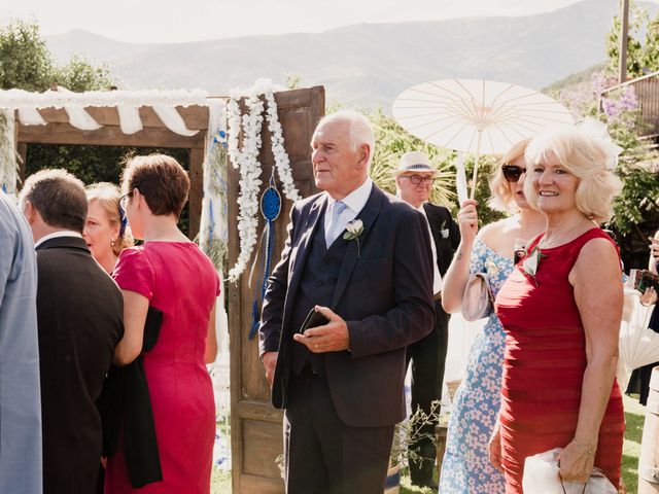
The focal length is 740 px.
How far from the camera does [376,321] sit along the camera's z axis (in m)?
2.66

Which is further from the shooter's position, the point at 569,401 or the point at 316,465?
the point at 316,465

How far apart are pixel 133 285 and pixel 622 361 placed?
1.66 m

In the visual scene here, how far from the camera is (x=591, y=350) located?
2.14 m

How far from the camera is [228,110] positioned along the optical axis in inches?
187

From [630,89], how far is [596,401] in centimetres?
1449

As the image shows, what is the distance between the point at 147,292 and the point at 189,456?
653 mm

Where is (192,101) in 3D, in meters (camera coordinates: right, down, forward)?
(-0.92, -0.98, 4.95)

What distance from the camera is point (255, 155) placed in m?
4.62

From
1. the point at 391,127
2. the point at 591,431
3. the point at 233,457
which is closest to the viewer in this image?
the point at 591,431

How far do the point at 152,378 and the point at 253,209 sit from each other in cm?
208

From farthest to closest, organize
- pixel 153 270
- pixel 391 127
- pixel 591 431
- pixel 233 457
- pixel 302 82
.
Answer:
pixel 302 82 → pixel 391 127 → pixel 233 457 → pixel 153 270 → pixel 591 431

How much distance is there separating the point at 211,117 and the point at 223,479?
99.4 inches

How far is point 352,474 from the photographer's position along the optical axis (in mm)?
2664

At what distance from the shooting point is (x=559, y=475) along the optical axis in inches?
83.4

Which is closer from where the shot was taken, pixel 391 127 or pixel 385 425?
pixel 385 425

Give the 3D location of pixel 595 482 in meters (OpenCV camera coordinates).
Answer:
(0.77, 0.68, 2.12)

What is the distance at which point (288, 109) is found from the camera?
4.52 meters

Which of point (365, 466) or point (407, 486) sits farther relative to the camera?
point (407, 486)

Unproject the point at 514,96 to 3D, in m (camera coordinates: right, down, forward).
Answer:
(0.81, -0.66, 3.23)

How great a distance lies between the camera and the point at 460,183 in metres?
3.26

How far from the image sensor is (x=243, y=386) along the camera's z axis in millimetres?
4777

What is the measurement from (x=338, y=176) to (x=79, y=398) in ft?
4.05
